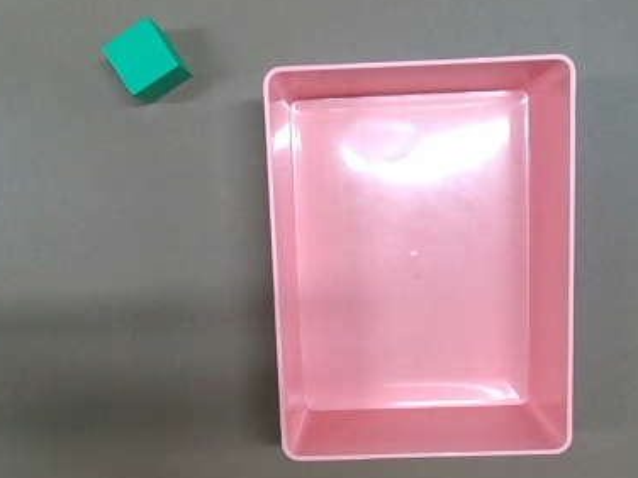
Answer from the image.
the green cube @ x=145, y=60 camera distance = 57.7 cm
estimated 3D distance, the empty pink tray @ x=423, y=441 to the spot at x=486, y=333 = 12.8 cm
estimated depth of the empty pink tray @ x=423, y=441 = 56.0 cm
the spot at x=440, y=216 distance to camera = 61.8 cm
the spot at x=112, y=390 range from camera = 65.0 cm
